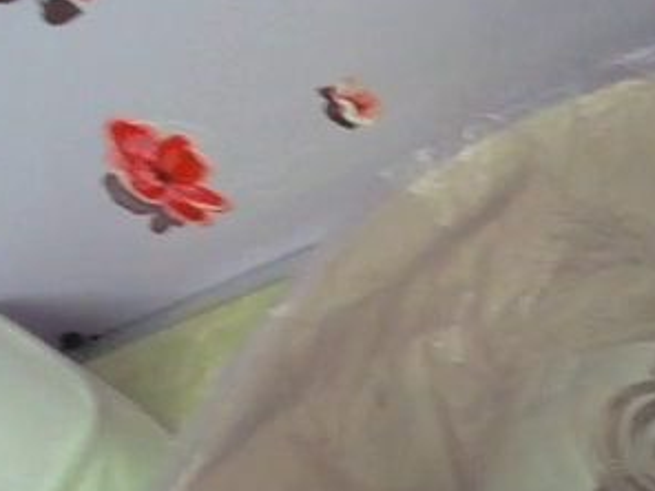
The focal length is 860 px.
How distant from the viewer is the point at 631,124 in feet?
0.732

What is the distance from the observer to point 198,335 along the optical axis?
28.34 inches

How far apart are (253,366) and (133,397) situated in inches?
20.12

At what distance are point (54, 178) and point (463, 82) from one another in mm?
314

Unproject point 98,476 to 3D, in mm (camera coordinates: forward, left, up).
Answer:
(588, 158, -159)

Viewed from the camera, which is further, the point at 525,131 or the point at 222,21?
the point at 222,21

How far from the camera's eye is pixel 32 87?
612 millimetres

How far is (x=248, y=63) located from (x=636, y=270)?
404 mm

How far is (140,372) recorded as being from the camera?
2.392ft

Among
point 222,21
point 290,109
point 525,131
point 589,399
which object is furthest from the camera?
point 290,109

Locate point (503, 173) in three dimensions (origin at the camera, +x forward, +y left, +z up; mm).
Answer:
(227, -46, 19)

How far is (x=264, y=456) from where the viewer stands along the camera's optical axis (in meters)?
0.236

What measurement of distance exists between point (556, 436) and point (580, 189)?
2.76 inches

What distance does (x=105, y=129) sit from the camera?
0.639 metres

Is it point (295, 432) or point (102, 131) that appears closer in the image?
point (295, 432)

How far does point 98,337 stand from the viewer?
2.655 feet

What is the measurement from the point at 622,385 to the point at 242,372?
100 mm

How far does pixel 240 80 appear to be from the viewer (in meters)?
0.610

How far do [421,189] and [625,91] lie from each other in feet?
0.188

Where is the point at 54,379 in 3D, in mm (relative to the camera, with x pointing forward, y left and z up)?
(632, 199, -98)

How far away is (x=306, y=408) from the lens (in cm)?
24.0

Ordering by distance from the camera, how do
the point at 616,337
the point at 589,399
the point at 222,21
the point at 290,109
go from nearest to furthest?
the point at 589,399
the point at 616,337
the point at 222,21
the point at 290,109
